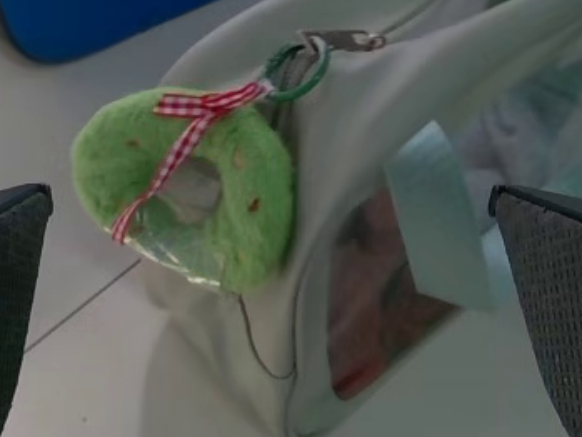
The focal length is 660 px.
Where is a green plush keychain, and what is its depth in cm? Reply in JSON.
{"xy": [184, 170], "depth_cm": 19.5}
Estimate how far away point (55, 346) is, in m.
0.301
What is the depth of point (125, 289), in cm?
32.1
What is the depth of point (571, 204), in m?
0.088
